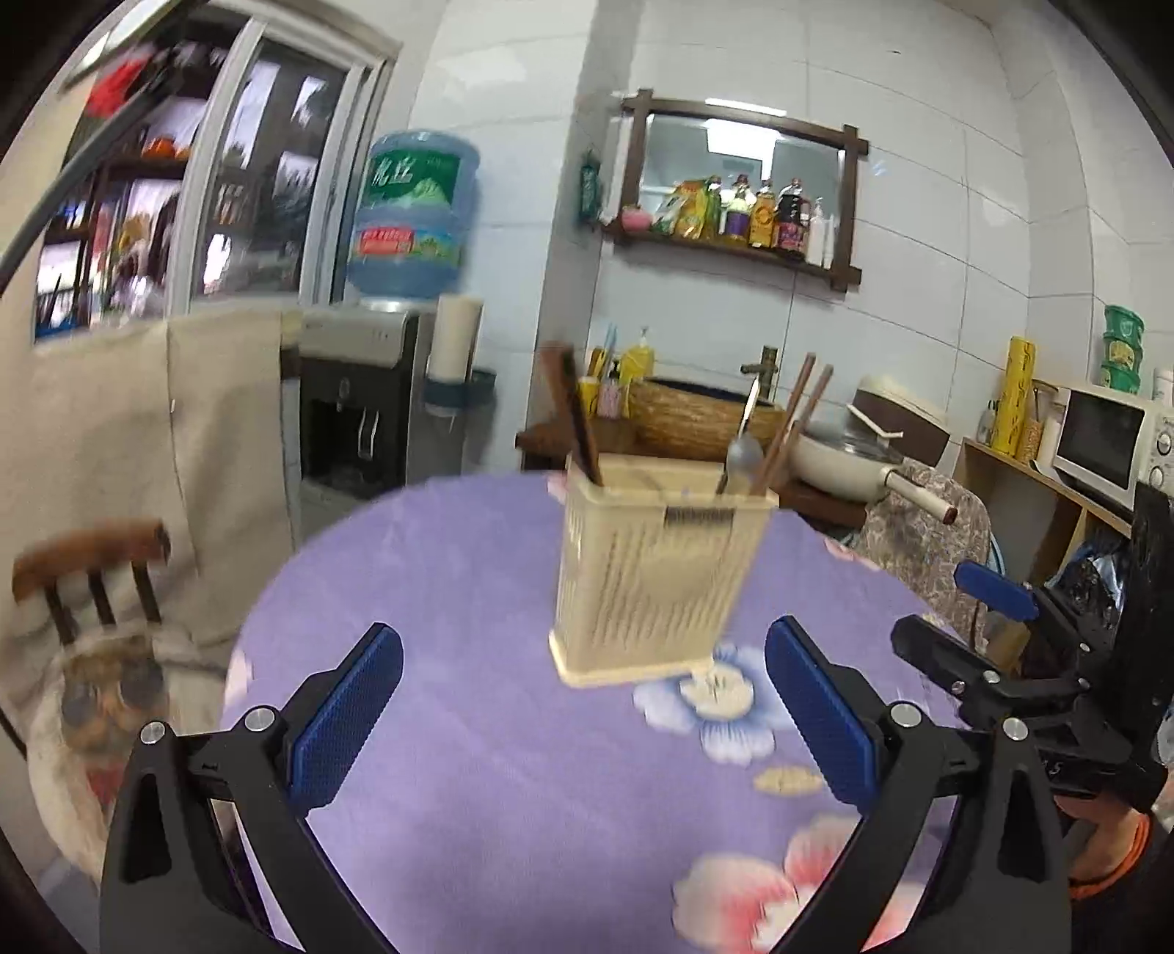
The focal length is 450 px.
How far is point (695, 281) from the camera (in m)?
1.20
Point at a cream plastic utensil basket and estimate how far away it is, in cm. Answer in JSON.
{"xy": [658, 555], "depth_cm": 28.5}
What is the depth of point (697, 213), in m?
1.06
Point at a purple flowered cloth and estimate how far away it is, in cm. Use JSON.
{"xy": [507, 809], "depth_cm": 20.7}
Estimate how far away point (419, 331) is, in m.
0.79
